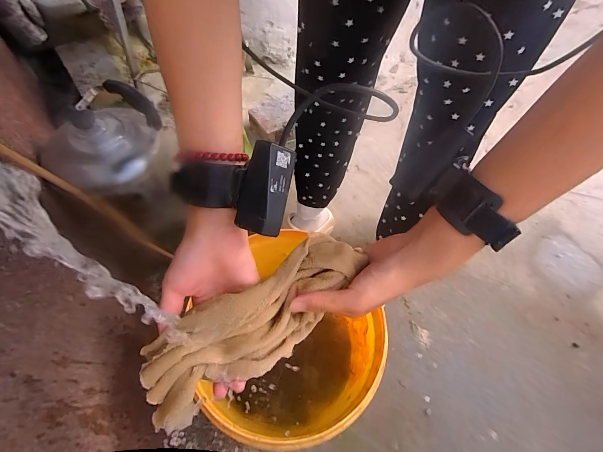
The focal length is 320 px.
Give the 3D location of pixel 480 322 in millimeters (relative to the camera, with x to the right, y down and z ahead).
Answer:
(426, 230, 755)

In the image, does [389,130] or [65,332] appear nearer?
[65,332]

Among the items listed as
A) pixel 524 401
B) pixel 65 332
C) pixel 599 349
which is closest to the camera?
pixel 65 332

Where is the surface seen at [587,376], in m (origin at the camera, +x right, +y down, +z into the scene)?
(0.644, 0.338, 0.714)

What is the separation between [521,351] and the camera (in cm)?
73.6

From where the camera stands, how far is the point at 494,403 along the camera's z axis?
2.213 ft

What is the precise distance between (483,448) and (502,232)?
64.5 centimetres

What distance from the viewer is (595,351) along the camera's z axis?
2.455 ft

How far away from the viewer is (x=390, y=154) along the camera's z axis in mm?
1068

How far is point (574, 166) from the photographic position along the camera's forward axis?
0.674 feet

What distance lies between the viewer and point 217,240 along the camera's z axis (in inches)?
10.45

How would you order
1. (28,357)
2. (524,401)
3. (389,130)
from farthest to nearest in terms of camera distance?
1. (389,130)
2. (524,401)
3. (28,357)

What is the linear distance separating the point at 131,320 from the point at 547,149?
792 millimetres

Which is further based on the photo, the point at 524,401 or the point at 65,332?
the point at 524,401

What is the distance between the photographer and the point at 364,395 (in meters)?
0.400

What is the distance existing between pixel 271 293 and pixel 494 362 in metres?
0.679

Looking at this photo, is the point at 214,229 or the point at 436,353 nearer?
the point at 214,229

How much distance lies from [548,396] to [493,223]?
706mm

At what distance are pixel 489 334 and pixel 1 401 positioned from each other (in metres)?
0.849

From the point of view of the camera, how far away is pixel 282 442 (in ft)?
1.207

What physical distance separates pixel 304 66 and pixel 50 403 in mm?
552

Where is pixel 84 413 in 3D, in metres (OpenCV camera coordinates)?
(-0.255, 0.220, 0.373)

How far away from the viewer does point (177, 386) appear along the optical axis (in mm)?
244
